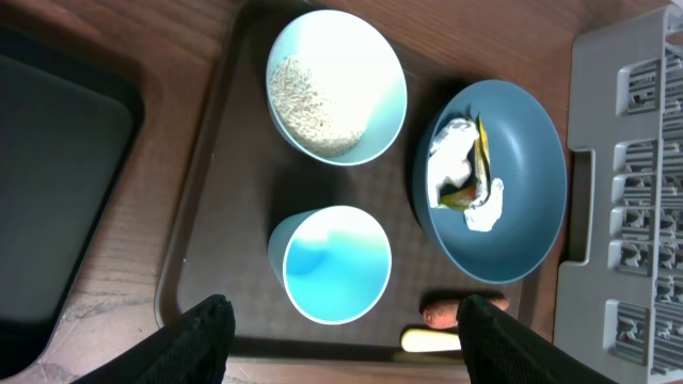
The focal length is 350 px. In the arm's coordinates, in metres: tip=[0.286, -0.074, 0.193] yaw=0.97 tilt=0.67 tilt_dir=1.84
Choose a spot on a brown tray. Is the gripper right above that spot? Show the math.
Brown tray: at (203, 213)
Spot straight below the gripper: (226, 243)
Offset right in the image ≈ -0.018 m
Offset up in the image ≈ 0.024 m
Image right, in the arm's axes = (cos(yaw), sin(yaw)) = (cos(0.97), sin(0.97)) = (0.565, 0.825)
Image up, in the arm's axes = (-sin(yaw), cos(yaw)) = (-0.825, 0.565)
Move = offset right × image right + offset up × image up = -0.018 × (0.565, 0.825) + 0.024 × (-0.825, 0.565) = (-0.030, -0.001) m
New position = tip + move = (0.286, -0.074) + (-0.030, -0.001) = (0.256, -0.075) m
Distance to move = √((-0.030)² + (-0.001)²) = 0.030 m
Lined up (within 0.02 m)? 0.030 ≥ 0.02, so no
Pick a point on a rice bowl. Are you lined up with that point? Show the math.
Rice bowl: at (335, 86)
Spot straight below the gripper: (226, 243)
Offset right in the image ≈ 0.086 m
Offset up in the image ≈ 0.135 m
Image right, in the arm's axes = (cos(yaw), sin(yaw)) = (cos(0.97), sin(0.97)) = (0.565, 0.825)
Image up, in the arm's axes = (-sin(yaw), cos(yaw)) = (-0.825, 0.565)
Move = offset right × image right + offset up × image up = 0.086 × (0.565, 0.825) + 0.135 × (-0.825, 0.565) = (-0.063, 0.147) m
New position = tip + move = (0.286, -0.074) + (-0.063, 0.147) = (0.223, 0.073) m
Distance to move = √((-0.063)² + 0.147²) = 0.160 m
Lined up (within 0.02 m)? 0.160 ≥ 0.02, so no
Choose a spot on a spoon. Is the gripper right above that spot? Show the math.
Spoon: at (424, 340)
Spot straight below the gripper: (226, 243)
Offset right in the image ≈ 0.189 m
Offset up in the image ≈ -0.103 m
Image right, in the arm's axes = (cos(yaw), sin(yaw)) = (cos(0.97), sin(0.97)) = (0.565, 0.825)
Image up, in the arm's axes = (-sin(yaw), cos(yaw)) = (-0.825, 0.565)
Move = offset right × image right + offset up × image up = 0.189 × (0.565, 0.825) + (-0.103) × (-0.825, 0.565) = (0.192, 0.098) m
New position = tip + move = (0.286, -0.074) + (0.192, 0.098) = (0.478, 0.024) m
Distance to move = √(0.192² + 0.098²) = 0.216 m
Lined up (within 0.02 m)? 0.216 ≥ 0.02, so no
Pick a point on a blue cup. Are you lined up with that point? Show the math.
Blue cup: at (328, 265)
Spot straight below the gripper: (226, 243)
Offset right in the image ≈ 0.082 m
Offset up in the image ≈ -0.020 m
Image right, in the arm's axes = (cos(yaw), sin(yaw)) = (cos(0.97), sin(0.97)) = (0.565, 0.825)
Image up, in the arm's axes = (-sin(yaw), cos(yaw)) = (-0.825, 0.565)
Move = offset right × image right + offset up × image up = 0.082 × (0.565, 0.825) + (-0.020) × (-0.825, 0.565) = (0.063, 0.056) m
New position = tip + move = (0.286, -0.074) + (0.063, 0.056) = (0.349, -0.018) m
Distance to move = √(0.063² + 0.056²) = 0.084 m
Lined up (within 0.02 m)? 0.084 ≥ 0.02, so no
